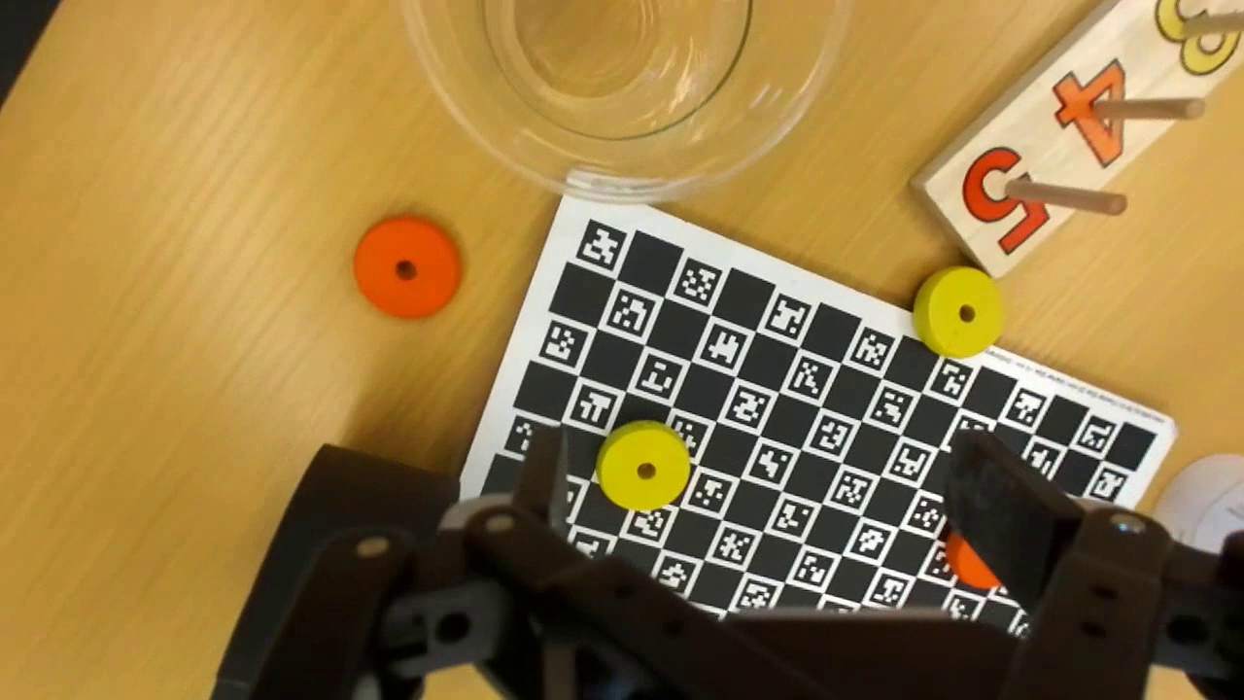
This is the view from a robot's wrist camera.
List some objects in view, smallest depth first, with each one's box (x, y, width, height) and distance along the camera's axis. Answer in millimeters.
- clear glass bowl: [399, 0, 451, 203]; 256 mm
- orange wooden ring: [354, 217, 108, 102]; 259 mm
- wooden number peg board: [913, 0, 331, 277]; 270 mm
- yellow wooden ring: [913, 266, 91, 92]; 283 mm
- yellow wooden ring: [597, 421, 94, 90]; 285 mm
- black white checkerboard: [463, 199, 712, 432]; 294 mm
- white round object: [1153, 454, 91, 99]; 333 mm

